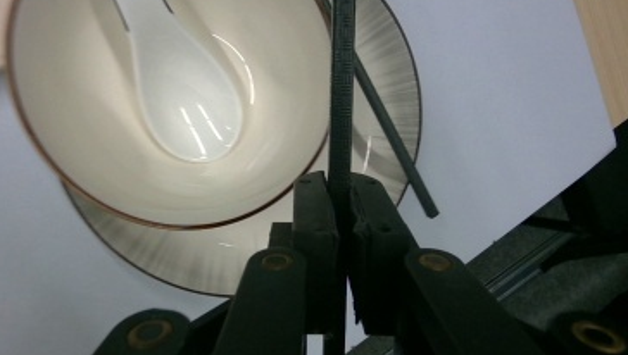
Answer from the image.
<question>Tell me if the chopstick located at (340, 78) is nearer to the camera than 4.1 cm. Answer yes or no.</question>
<answer>no</answer>
<question>Tell me if point (50, 245) is nearer to the camera than 40 cm. Answer yes or no.</question>
<answer>yes</answer>
<question>Tell me if point (420, 109) is nearer to the camera than 10 cm. Answer yes or no.</question>
<answer>no</answer>
<question>Tell me if point (190, 73) is nearer to the camera than 7 cm. Answer yes or no.</question>
<answer>no</answer>
<question>Tell me if point (590, 119) is nearer to the camera than 10 cm. Answer yes or no.</question>
<answer>no</answer>
<question>Tell me if point (178, 168) is nearer to the camera than 8.7 cm. Answer yes or no.</question>
<answer>no</answer>
